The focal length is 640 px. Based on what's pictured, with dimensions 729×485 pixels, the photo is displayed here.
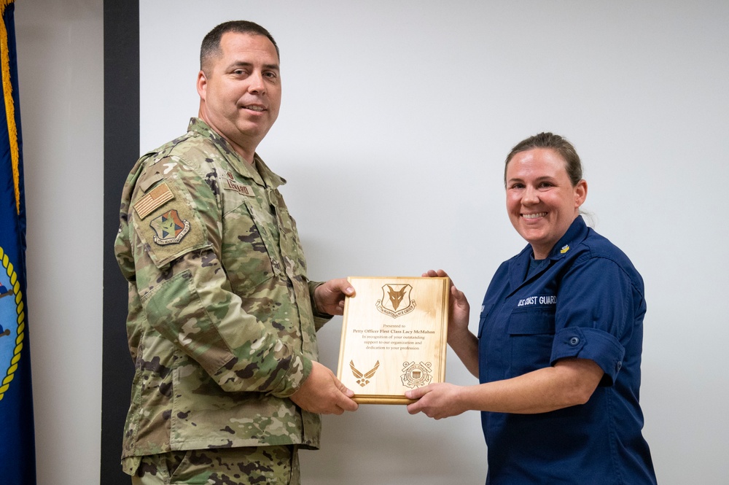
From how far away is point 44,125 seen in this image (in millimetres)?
2389

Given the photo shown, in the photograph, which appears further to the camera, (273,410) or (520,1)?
(520,1)

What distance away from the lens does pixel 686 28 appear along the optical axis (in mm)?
2270

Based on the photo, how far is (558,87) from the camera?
226 cm

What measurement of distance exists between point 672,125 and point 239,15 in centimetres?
157

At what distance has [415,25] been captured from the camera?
7.46ft

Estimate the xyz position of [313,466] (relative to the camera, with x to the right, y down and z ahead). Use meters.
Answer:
(-0.17, 0.76, 2.17)

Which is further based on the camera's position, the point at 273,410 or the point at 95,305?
the point at 95,305

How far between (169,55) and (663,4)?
1.75 metres

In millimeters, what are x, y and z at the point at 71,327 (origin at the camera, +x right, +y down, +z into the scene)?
(-1078, 311, 2359)

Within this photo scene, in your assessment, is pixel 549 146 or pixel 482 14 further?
pixel 482 14

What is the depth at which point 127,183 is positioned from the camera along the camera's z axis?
1.58 metres

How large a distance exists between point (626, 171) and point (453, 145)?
0.61 meters

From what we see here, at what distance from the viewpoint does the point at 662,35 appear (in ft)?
7.43

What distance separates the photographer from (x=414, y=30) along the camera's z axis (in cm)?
227

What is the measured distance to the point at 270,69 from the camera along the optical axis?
179cm

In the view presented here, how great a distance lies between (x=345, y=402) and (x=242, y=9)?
4.74 ft

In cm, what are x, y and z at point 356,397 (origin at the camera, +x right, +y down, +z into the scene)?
(-2, 40, 165)

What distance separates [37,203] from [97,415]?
2.67ft

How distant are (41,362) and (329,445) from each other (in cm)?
110

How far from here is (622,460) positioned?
4.90 ft
